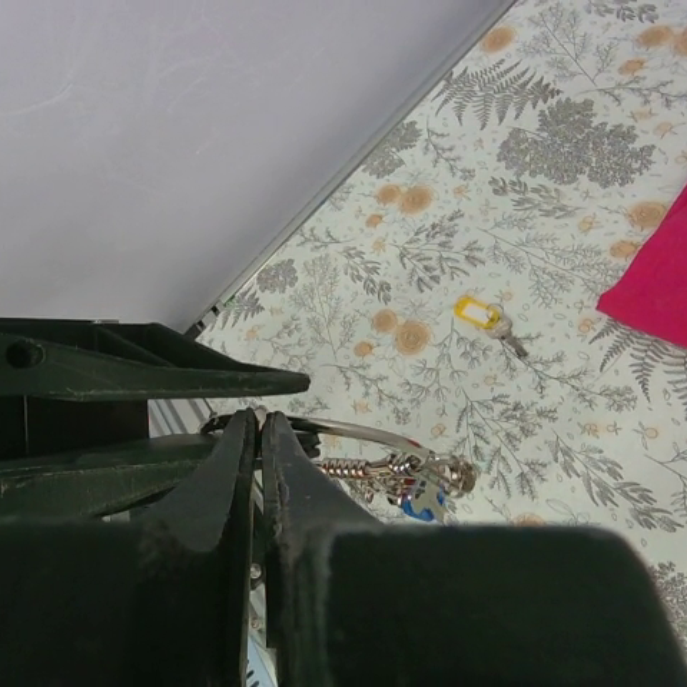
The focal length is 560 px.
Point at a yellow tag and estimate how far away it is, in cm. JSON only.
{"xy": [474, 311], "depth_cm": 56.5}
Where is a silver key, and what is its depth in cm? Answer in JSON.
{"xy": [503, 329], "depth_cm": 54.2}
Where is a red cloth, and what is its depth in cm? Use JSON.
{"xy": [664, 296], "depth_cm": 45.9}
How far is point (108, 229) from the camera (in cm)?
70.8
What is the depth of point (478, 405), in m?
0.526
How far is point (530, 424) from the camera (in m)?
0.494
